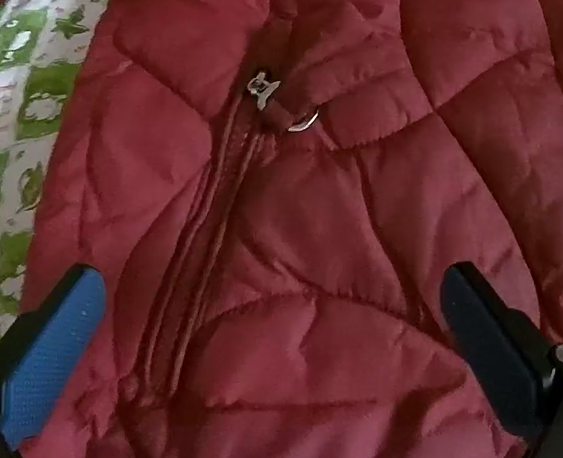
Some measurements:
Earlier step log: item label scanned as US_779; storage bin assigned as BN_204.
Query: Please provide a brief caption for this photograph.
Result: Quilted garment between gripper fingers
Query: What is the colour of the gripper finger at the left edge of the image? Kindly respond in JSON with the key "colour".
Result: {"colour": "blue"}
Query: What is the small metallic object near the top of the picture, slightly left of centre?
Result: It is a silver-coloured metal zipper pull.
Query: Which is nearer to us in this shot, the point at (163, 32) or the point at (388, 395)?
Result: the point at (388, 395)
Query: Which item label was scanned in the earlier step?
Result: The item label scanned was US_779.
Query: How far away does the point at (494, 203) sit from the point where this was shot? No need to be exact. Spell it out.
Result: fifteen centimetres
